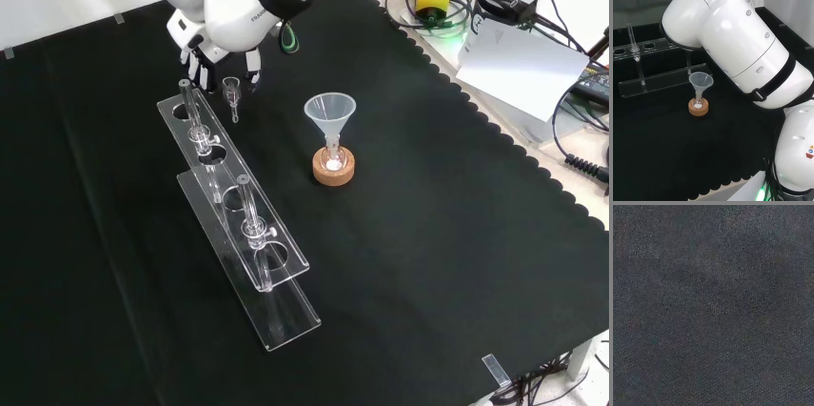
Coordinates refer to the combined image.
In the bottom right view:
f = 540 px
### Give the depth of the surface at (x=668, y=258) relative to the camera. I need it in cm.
About 18.2 centimeters

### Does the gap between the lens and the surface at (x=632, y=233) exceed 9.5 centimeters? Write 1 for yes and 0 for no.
1

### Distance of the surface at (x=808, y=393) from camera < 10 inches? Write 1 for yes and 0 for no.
1

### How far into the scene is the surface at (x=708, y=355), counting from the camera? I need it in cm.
About 17.3 centimeters

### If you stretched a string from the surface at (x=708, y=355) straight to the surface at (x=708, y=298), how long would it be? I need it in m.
About 0.020 meters

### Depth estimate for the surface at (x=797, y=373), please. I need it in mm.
About 176 millimeters

